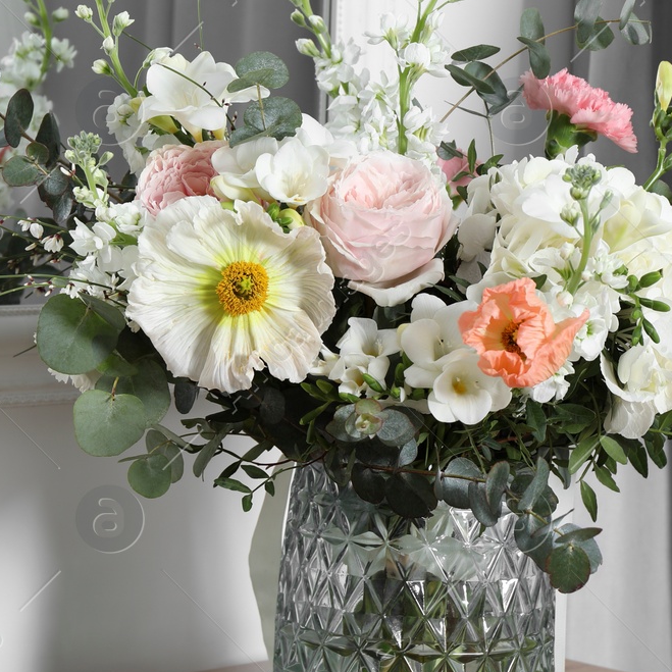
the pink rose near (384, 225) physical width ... 76 mm.
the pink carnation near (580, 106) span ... 69 mm.
